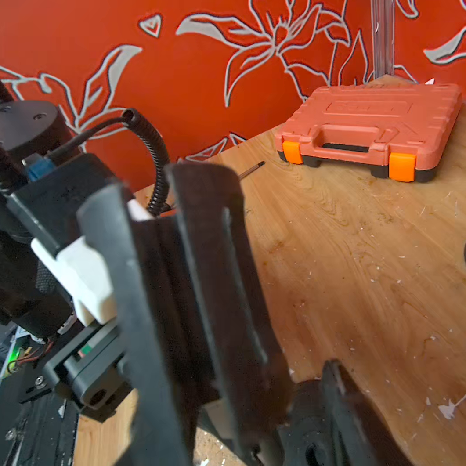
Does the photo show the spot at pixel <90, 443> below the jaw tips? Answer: Yes.
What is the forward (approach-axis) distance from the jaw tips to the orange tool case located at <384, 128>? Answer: Around 0.395 metres to go.
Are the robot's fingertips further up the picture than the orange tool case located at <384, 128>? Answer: No.
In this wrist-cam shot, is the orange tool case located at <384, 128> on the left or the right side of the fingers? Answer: Going by the photo, right.
